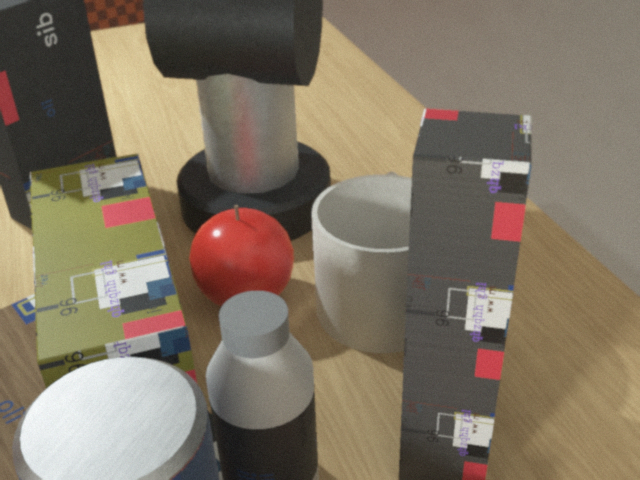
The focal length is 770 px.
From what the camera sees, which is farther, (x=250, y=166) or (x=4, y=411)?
(x=250, y=166)

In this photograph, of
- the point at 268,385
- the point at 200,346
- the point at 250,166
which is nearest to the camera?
the point at 268,385

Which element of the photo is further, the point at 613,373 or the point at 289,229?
the point at 289,229

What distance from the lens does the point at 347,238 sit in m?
0.521

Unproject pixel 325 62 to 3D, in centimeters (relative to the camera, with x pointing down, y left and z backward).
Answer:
(-19.8, -0.6, -85.5)

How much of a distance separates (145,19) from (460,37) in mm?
2451

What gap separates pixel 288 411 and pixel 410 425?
67mm

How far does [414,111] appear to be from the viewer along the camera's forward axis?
2.458ft

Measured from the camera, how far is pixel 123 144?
0.712 m

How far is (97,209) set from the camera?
0.497 m

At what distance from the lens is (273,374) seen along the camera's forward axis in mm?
334

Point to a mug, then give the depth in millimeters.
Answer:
(361, 274), 444 millimeters

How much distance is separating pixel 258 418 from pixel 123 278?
0.142 metres

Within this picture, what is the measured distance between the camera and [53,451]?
283 millimetres

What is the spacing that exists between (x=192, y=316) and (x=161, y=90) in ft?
1.219

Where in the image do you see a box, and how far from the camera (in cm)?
(460, 286), 31.7 cm

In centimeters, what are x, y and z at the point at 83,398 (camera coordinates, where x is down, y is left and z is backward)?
(6.3, 9.4, -30.4)

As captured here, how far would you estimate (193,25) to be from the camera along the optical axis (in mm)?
490

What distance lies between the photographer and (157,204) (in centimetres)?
62.6
